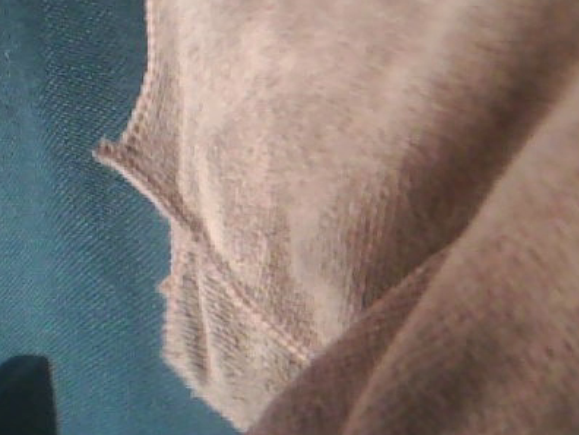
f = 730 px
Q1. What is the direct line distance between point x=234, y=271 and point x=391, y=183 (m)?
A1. 0.045

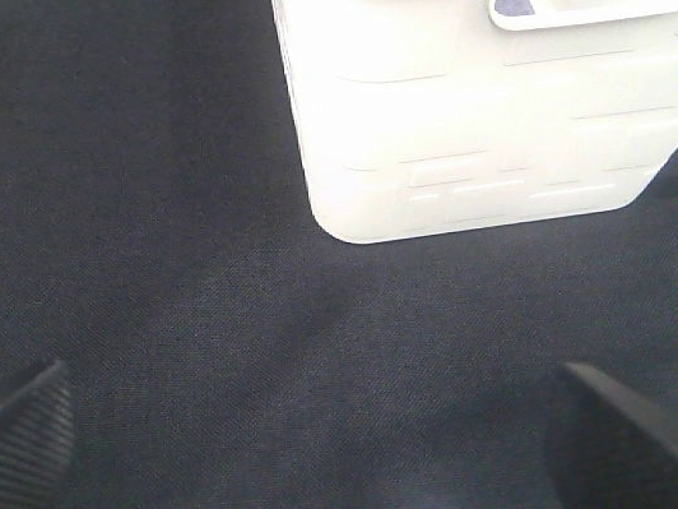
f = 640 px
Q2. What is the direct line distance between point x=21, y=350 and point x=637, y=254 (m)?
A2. 0.374

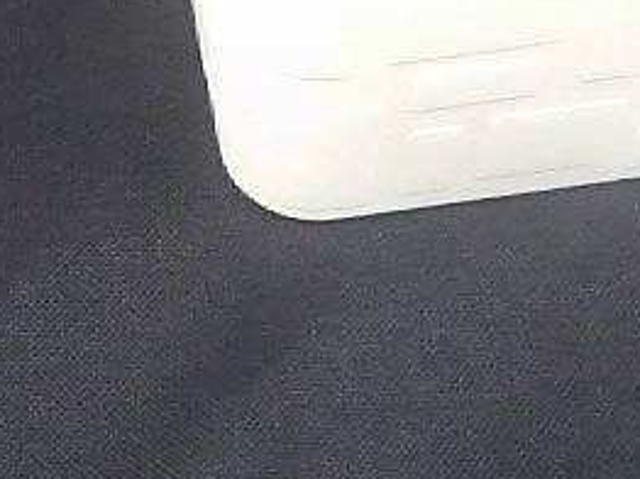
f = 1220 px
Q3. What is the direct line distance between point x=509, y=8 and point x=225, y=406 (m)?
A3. 0.143

